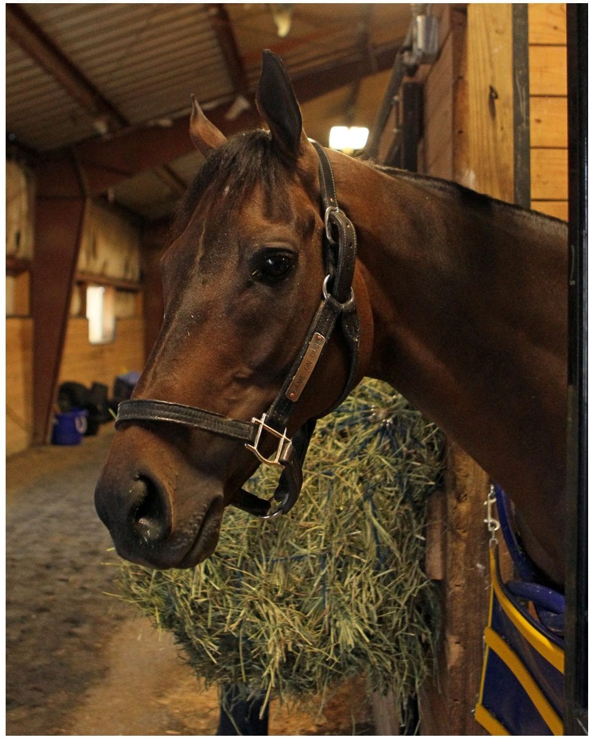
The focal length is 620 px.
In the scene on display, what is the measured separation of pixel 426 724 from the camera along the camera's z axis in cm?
200

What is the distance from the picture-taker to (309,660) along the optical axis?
1837 millimetres

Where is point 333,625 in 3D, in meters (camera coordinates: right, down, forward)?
(0.11, 0.75, 1.81)

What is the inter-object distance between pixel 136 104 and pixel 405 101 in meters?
5.87

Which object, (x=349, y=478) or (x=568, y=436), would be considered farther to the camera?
(x=349, y=478)

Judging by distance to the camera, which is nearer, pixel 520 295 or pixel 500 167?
pixel 520 295

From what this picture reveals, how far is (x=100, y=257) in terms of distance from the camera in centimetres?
1111

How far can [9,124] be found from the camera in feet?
23.6

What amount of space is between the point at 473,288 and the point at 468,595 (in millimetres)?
910

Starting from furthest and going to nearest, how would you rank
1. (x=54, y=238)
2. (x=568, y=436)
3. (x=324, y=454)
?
(x=54, y=238) > (x=324, y=454) > (x=568, y=436)

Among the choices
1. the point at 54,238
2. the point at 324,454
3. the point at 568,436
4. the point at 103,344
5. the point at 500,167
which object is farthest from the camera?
the point at 103,344

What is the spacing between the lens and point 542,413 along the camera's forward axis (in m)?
1.28

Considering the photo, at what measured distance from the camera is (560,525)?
124 centimetres

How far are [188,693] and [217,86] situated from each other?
668cm

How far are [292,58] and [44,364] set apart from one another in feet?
16.0

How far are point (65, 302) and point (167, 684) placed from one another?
6302 mm

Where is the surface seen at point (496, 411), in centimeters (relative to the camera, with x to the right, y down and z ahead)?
(42, 9, 129)

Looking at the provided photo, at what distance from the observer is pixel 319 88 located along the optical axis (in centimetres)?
732

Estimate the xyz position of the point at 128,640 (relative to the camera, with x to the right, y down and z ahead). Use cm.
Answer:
(-92, 150, 345)

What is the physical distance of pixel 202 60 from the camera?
21.9 ft

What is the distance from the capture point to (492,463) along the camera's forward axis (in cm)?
131

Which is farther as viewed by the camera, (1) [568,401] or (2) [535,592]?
(2) [535,592]

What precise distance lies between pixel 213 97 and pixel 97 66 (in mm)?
1853
